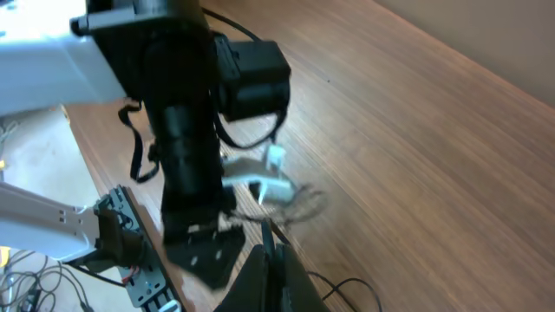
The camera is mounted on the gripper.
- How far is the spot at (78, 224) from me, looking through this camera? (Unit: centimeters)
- The camera is 36.4 cm from the spot at (78, 224).
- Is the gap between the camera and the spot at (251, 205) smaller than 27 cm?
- Nope
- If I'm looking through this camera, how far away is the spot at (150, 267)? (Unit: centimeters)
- Close to 50.5 cm.
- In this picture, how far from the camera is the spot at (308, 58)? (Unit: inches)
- Estimated at 26.0 in.
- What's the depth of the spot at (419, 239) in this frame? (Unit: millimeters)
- The spot at (419, 239) sits about 461 mm away.
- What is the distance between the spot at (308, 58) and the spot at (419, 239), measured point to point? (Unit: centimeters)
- Roughly 44.7 cm.
